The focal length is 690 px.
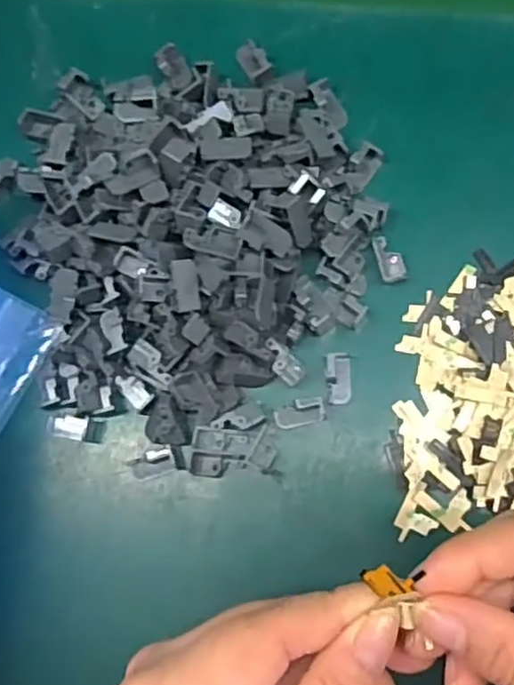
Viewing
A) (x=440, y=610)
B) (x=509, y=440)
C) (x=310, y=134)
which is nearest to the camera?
(x=440, y=610)

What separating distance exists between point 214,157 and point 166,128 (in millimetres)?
25

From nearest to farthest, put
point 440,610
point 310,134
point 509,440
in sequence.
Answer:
point 440,610
point 509,440
point 310,134

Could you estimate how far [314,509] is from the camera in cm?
28.7

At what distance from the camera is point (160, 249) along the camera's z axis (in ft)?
0.93

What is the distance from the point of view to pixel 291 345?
0.29 m

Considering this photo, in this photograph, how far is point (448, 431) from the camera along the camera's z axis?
280mm

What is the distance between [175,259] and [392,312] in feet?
0.31

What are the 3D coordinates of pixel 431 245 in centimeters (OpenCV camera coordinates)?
(7.8, -4.3, 30.4)

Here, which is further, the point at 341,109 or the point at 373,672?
the point at 341,109

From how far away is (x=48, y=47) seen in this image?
352 millimetres

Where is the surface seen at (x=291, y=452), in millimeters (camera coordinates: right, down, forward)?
(15, 48, 295)

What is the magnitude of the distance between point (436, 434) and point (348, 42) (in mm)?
189

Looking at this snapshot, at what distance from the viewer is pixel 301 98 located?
1.052 feet

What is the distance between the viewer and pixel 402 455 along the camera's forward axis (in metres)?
0.28

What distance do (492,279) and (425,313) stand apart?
3.2 cm

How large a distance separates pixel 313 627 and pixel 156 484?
0.13 meters

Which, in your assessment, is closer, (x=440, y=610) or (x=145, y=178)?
(x=440, y=610)

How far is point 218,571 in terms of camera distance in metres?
0.29

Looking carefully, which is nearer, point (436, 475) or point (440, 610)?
point (440, 610)

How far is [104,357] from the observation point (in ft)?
0.99

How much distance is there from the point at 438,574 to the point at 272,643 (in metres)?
0.05

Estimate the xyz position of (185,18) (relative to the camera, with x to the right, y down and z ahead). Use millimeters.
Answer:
(-33, -154, 344)
